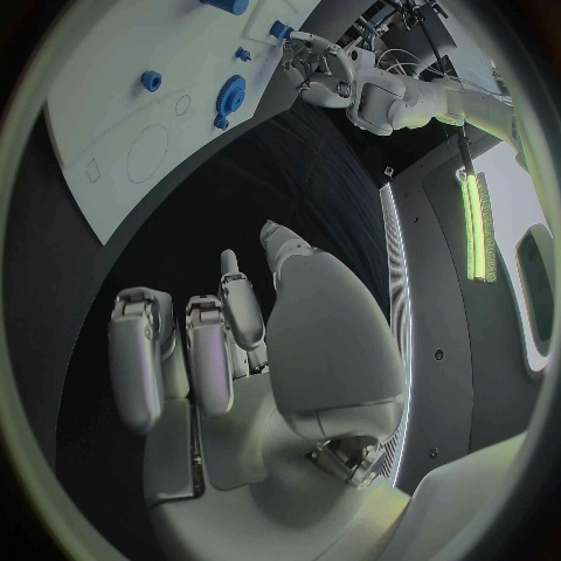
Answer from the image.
Between point (364, 200) and point (203, 117), the one that comes first in depth is point (203, 117).
The estimated depth of point (327, 224) from the camera is 1.12 meters.
Point (385, 185) and point (364, 200) are 1.50 meters apart.
